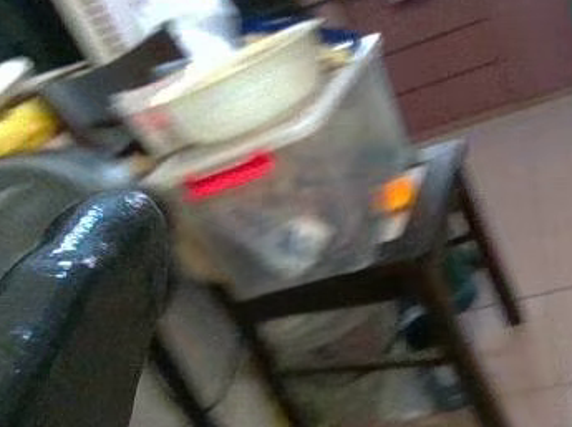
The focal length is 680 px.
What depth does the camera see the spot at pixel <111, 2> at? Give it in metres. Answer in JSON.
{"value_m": 1.184}

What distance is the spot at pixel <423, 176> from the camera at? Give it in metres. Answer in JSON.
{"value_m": 1.122}

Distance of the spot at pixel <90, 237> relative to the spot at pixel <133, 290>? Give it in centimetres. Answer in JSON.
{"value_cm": 0.9}

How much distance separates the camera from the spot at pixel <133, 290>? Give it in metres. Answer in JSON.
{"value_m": 0.087}

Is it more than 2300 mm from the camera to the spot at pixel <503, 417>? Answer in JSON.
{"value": false}

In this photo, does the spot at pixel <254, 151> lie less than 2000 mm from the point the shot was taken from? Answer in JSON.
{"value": true}

